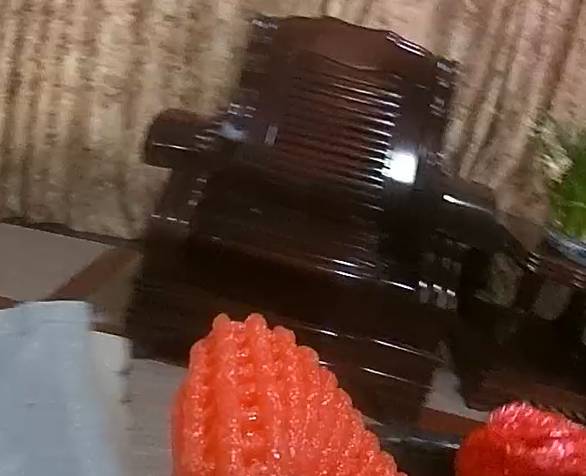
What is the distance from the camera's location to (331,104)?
1740mm

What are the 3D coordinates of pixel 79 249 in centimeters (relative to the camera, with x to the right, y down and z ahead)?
(-81.1, 2.2, 193.1)

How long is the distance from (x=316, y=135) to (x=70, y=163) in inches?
40.20

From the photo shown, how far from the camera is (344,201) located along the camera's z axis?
1722mm

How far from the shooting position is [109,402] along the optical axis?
423mm

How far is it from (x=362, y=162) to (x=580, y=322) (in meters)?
1.125

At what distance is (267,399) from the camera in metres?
0.131

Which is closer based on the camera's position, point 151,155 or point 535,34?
point 151,155

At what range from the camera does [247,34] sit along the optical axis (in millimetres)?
1855

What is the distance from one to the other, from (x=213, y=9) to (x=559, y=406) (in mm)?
1794

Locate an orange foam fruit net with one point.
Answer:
(282, 462)

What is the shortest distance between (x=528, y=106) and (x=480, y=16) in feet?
1.236

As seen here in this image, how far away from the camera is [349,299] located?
1.234 metres

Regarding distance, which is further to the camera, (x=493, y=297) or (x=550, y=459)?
(x=493, y=297)

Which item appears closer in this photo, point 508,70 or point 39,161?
point 508,70

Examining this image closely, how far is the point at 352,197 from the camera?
1720 mm

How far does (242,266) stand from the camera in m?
1.240

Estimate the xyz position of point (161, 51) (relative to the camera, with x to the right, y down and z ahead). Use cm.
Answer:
(-48.3, -74.0, 194.1)
